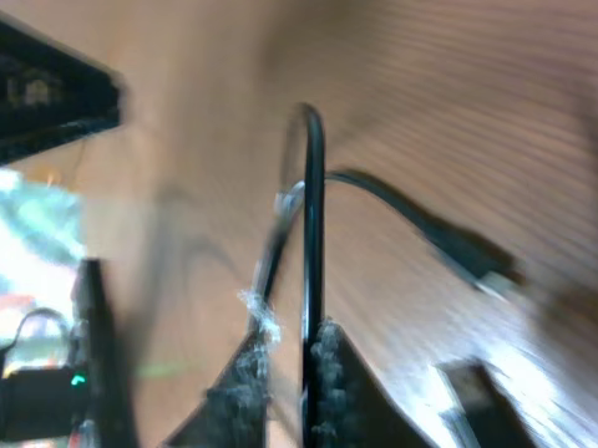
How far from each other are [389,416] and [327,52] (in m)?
0.19

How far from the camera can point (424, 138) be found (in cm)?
15.2

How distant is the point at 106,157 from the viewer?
1.931 ft

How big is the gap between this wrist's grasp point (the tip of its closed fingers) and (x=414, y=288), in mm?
68

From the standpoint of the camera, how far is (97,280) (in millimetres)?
477

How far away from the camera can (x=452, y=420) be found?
0.12 metres

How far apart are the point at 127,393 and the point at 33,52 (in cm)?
29.6

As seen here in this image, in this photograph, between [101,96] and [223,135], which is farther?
[223,135]

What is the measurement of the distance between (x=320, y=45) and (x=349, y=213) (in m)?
0.10

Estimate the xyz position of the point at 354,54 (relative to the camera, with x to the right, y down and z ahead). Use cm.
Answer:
(2.6, -8.1, 19.2)

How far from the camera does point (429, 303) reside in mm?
139

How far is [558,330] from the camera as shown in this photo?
0.11 metres

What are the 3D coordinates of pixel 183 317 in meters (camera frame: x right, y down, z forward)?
(-0.082, 0.067, 0.286)

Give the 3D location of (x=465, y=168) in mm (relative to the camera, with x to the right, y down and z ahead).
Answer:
(56, -19, 137)

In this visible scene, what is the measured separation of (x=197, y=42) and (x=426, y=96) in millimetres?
279

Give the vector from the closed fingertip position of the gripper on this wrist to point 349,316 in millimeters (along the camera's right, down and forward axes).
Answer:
(24, 3, 71)

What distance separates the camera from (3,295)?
2.135ft

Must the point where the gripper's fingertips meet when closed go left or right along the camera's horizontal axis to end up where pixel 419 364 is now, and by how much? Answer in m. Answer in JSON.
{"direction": "right", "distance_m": 0.044}

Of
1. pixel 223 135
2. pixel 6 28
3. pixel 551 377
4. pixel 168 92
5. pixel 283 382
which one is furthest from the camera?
pixel 168 92

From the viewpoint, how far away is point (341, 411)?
0.202 feet

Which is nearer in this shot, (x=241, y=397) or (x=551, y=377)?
(x=241, y=397)

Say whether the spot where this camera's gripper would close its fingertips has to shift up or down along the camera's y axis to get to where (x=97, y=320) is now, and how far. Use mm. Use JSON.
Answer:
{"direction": "down", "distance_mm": 66}

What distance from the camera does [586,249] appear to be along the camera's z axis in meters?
0.11

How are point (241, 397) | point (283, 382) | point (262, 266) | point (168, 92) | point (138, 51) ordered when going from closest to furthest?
point (241, 397) → point (283, 382) → point (262, 266) → point (168, 92) → point (138, 51)

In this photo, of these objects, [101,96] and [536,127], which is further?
[101,96]

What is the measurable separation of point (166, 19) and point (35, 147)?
14.71 inches

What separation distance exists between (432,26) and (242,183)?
5.51 inches
